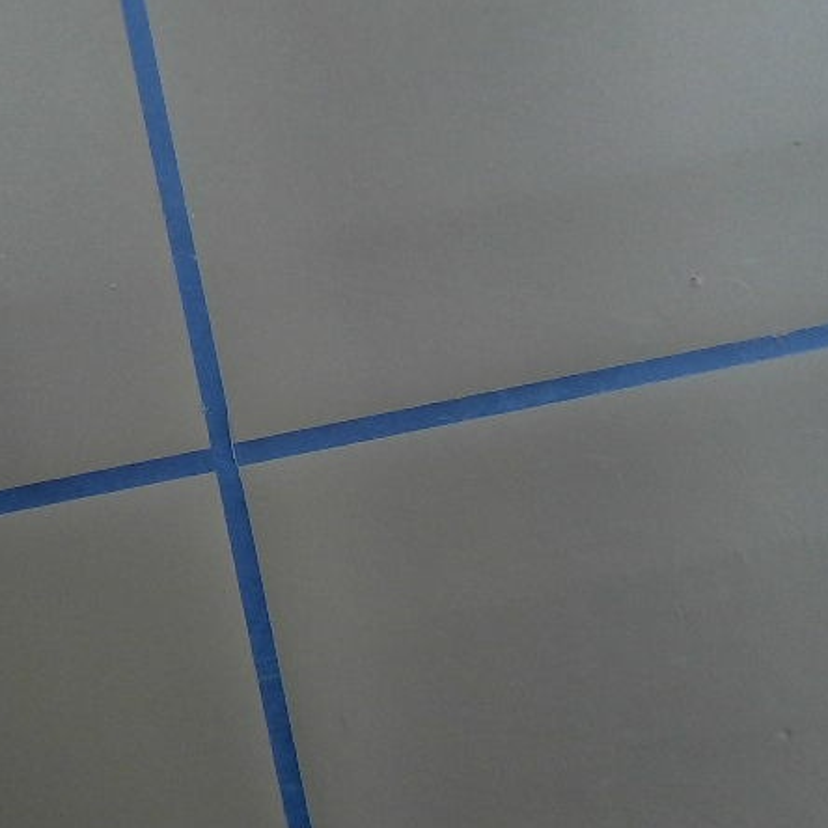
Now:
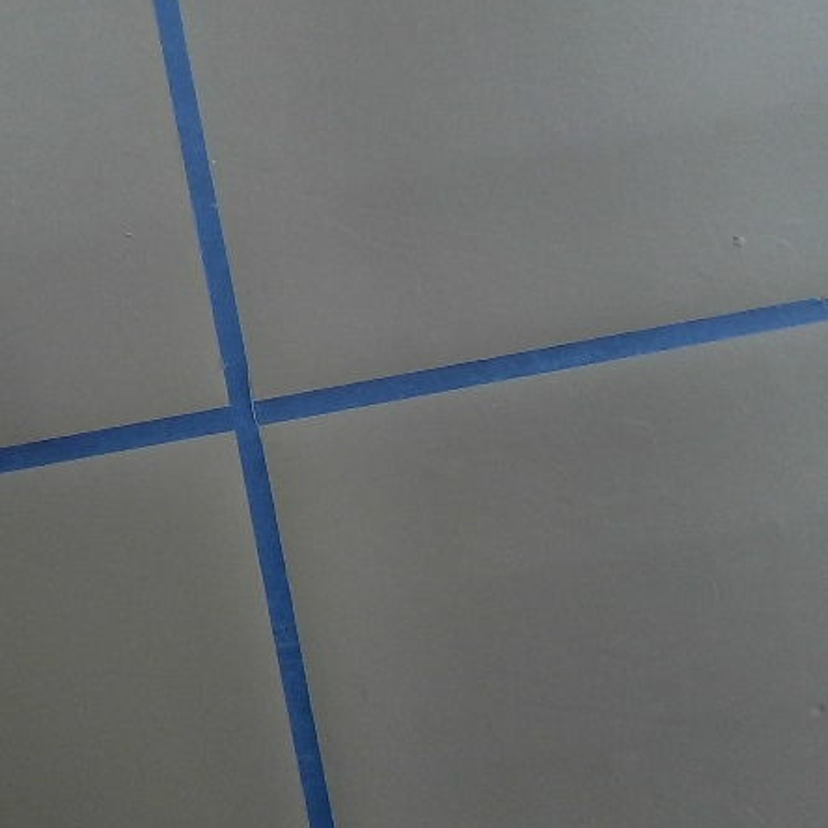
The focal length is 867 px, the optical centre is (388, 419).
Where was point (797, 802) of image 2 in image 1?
[766, 825]
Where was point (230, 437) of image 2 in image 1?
[211, 478]
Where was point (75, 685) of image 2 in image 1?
[65, 720]
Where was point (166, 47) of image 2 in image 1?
[147, 108]
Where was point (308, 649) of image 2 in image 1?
[289, 682]
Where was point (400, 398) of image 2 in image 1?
[373, 438]
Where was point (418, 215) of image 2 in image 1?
[388, 263]
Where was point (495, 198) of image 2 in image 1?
[461, 246]
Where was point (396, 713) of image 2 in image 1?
[375, 743]
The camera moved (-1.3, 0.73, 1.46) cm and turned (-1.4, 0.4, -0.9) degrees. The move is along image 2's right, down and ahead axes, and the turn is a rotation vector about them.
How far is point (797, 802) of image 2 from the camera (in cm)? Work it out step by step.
In image 1: (766, 825)
Lens distortion: small
Without the rotation = (766, 825) rotated by (1.4, -0.4, 0.9) degrees = (749, 804)
Shift in x = 749 - 797 = -48 px
Pixels from centre = 749 - 388 = 361 px
Depth = (focal length * move right - pixels from centre * move ahead) / shift = (867 * (-1.3) - 361 * 1.46) / (-48) = (-1127.1 - 527.06) / (-48) = -1654.16 / (-48) = 34.5 cm
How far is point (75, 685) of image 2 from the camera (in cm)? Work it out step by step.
In image 1: (65, 720)
Lens distortion: small
Without the rotation = (65, 720) rotated by (1.4, -0.4, 0.9) degrees = (56, 692)
Shift in x = 56 - 75 = -19 px
Pixels from centre = 56 - 388 = -332 px
Depth = (focal length * move right - pixels from centre * move ahead) / shift = (867 * (-1.3) - (-332) * 1.46) / (-19) = (-1127.1 - (-484.72)) / (-19) = -642.38 / (-19) = 33.8 cm
